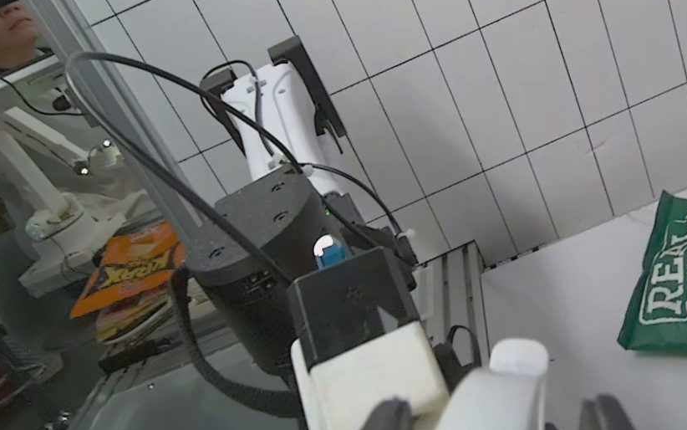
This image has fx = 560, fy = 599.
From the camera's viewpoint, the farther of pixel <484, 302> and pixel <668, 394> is pixel <484, 302>.
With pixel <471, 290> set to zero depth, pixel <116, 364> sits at 31.2 cm.
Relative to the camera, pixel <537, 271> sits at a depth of 66.8 cm.
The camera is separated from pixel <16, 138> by 127.2 cm.
